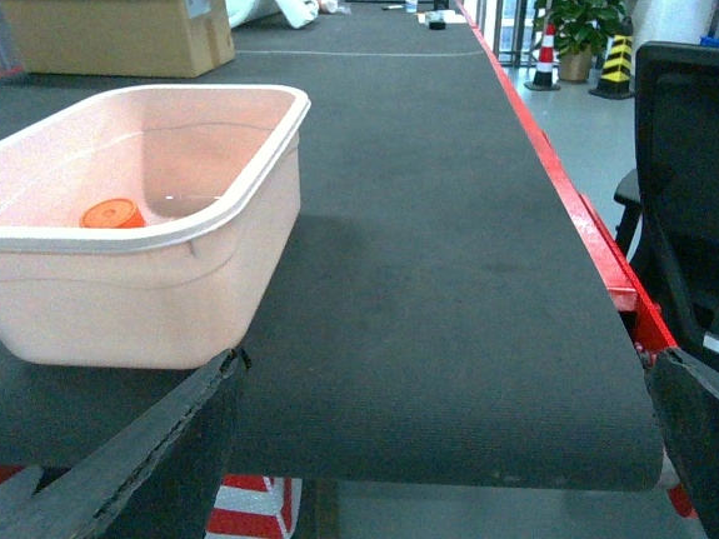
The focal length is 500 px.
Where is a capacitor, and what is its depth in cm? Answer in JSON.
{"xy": [113, 214], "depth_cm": 42.9}
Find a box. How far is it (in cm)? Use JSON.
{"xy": [141, 302], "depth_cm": 32.9}
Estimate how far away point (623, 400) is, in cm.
37.2
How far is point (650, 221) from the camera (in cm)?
92.5
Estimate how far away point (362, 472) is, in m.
0.36
